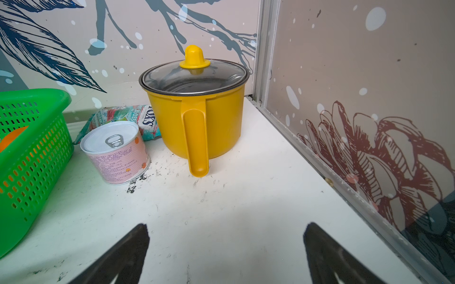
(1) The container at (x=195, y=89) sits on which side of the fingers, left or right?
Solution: left
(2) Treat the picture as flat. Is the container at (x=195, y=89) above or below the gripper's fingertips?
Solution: above
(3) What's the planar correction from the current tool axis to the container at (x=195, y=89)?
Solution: 42 mm to the left; 51 mm up
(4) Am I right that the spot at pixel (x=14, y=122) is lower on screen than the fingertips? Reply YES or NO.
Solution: NO
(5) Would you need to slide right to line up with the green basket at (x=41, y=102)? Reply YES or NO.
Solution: NO
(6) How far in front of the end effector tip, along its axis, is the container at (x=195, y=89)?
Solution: around 147 mm
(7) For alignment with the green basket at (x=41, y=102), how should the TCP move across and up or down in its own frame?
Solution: 309 mm to the left; 23 mm up
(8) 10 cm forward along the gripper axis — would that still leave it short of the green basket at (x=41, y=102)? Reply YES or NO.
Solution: YES
